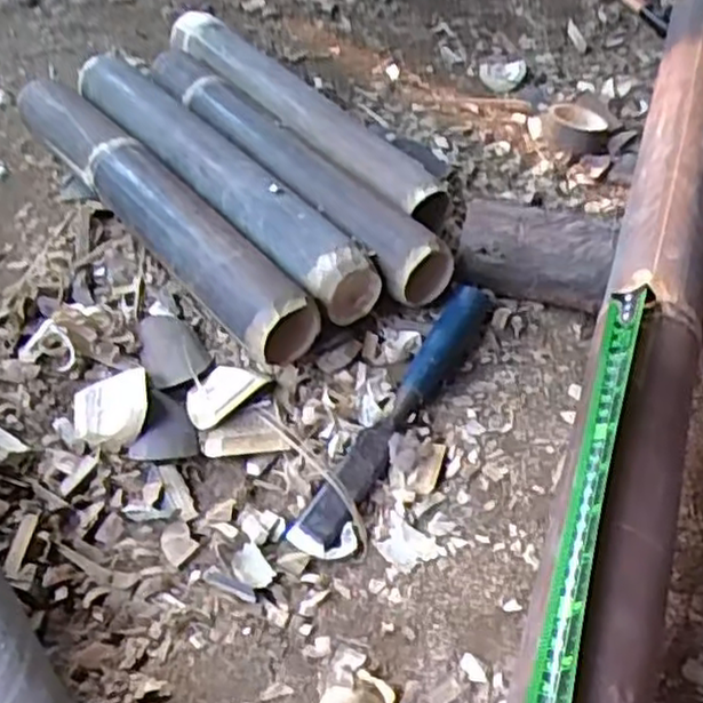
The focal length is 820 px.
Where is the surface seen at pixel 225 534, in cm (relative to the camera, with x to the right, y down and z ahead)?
(-7.2, 10.6, 47.2)

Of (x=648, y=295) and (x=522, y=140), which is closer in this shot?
(x=648, y=295)

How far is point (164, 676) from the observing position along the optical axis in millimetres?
408

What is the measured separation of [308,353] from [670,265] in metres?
0.241

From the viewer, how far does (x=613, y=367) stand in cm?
44.5

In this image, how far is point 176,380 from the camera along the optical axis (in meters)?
0.544

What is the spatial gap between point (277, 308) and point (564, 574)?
0.796 feet

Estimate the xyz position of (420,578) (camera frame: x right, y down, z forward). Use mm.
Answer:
(39, 129, 462)

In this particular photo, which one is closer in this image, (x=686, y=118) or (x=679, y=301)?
(x=679, y=301)

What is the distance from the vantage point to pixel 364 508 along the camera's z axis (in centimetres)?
49.6

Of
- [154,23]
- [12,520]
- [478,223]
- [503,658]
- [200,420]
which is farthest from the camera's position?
[154,23]

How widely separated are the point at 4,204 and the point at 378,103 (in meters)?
0.368

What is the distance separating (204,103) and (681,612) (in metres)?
0.542

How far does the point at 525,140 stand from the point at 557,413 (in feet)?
1.119

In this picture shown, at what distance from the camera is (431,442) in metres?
0.526

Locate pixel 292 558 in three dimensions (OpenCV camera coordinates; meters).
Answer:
(-0.034, 0.117, 0.463)

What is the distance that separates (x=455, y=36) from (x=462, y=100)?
0.172m

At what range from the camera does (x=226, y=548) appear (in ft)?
1.524

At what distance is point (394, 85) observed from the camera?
0.868 metres

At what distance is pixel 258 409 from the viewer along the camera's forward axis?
0.532 metres

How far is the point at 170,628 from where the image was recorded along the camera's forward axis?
429mm

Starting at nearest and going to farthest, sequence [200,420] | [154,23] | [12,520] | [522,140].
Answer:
[12,520] → [200,420] → [522,140] → [154,23]

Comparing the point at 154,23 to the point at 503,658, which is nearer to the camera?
the point at 503,658
